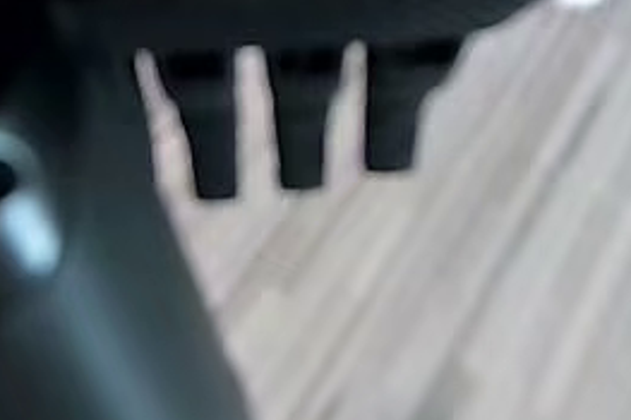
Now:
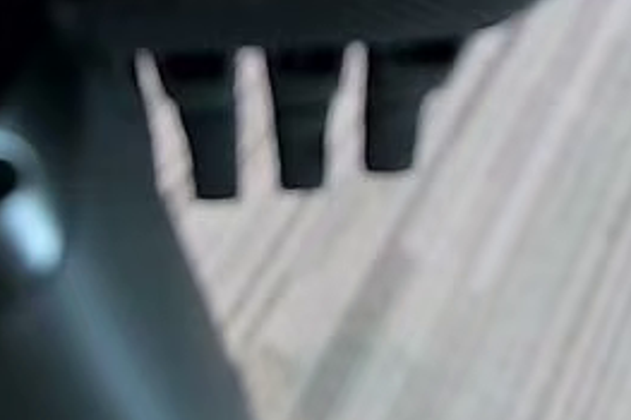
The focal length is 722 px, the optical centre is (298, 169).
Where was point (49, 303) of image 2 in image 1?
on the gripper
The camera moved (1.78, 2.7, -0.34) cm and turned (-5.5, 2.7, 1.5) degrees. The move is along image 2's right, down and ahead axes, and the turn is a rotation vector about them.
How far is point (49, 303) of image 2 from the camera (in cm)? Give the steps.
In image 1: it moves with the camera, so can't triangulate
Estimated depth ≈ 5.8 cm
